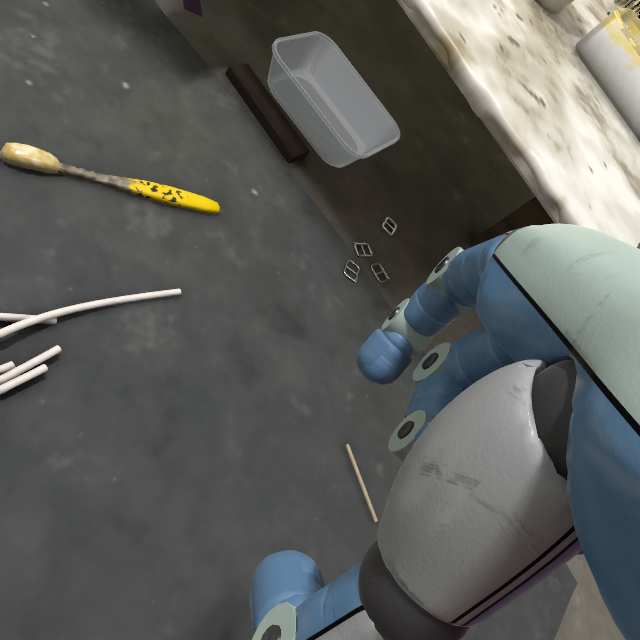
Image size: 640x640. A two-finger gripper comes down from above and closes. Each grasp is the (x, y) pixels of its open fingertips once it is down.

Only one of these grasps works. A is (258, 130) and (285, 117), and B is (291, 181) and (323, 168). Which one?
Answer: A

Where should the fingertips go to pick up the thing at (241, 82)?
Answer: [[245, 114], [280, 107]]

